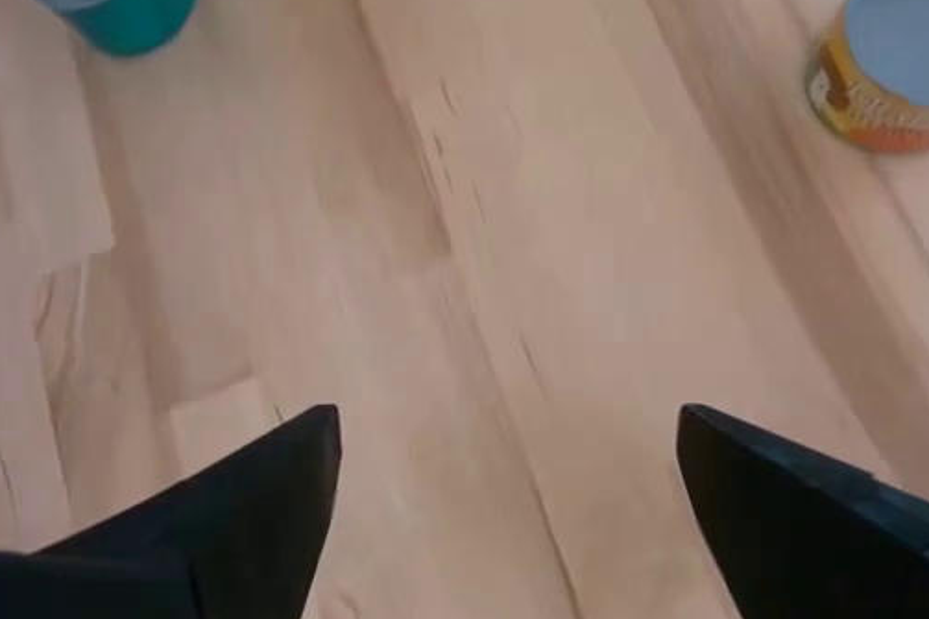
Would a 70 millimetres advance of the TCP along its approach vector fall short of the yellowish can at pixel 928,61?
yes
Which side would I find the yellowish can at pixel 928,61 on relative to my fingers, left or right?
right
For the gripper to line up with the yellowish can at pixel 928,61, what vertical move in the gripper frame is needed?
up by 69 millimetres
